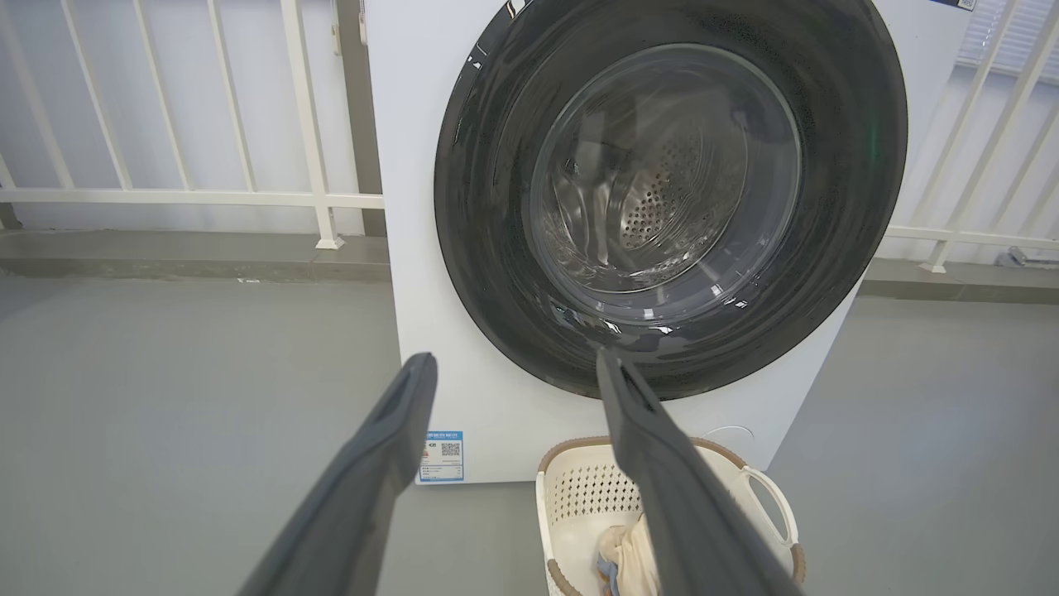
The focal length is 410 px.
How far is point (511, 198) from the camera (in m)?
0.408
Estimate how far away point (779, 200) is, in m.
0.440
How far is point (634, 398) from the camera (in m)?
0.096
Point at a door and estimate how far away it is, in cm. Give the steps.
Pixel: (497, 272)
Opposite edges: (434, 200), (896, 200)
Span in pixels = 896 - 434 = 462 px
Real span: about 45.7 cm
Distance = focal length * real span / span in pixels = 410 * 45.7 / 462 = 40.6 cm
